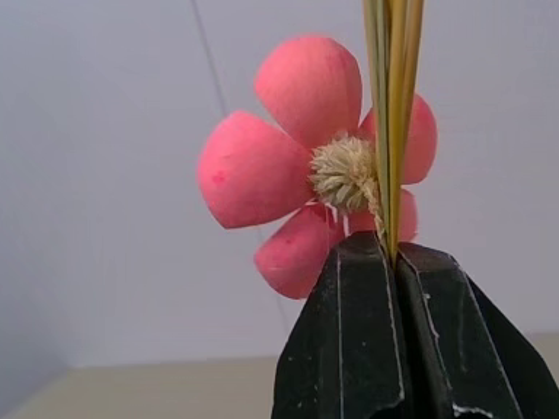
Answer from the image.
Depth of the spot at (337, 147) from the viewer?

10.8 centimeters.

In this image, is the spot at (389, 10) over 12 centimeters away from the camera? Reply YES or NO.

NO.

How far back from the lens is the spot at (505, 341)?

6.5 centimeters.

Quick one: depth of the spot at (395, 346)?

6.4 centimeters.

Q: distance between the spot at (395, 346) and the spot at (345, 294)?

1.3 centimeters.

